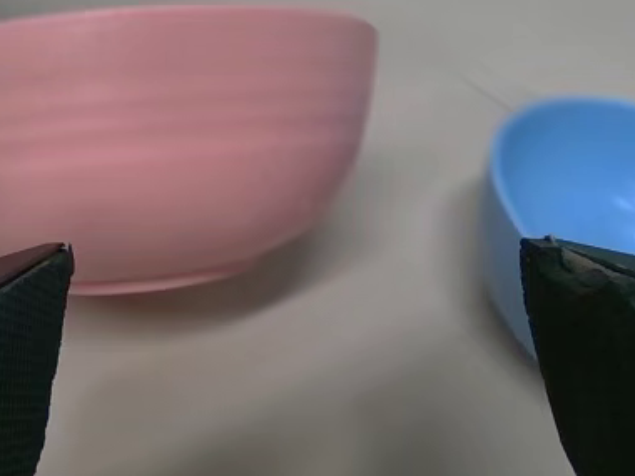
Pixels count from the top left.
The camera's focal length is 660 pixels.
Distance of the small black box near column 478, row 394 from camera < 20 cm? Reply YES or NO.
There isn't a small black box in this view.
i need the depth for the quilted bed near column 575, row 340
I can't see the quilted bed here.
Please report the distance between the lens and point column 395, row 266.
Roughly 24.5 cm.
